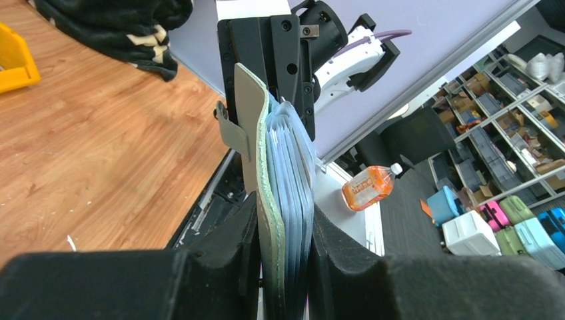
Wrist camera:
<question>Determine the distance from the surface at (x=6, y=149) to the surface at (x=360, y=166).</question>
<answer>245.1 cm.</answer>
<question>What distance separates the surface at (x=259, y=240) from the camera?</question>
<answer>8.5 cm.</answer>
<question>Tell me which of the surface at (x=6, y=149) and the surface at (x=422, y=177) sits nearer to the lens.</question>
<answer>The surface at (x=6, y=149).</answer>
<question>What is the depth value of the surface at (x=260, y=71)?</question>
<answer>20.2 cm.</answer>
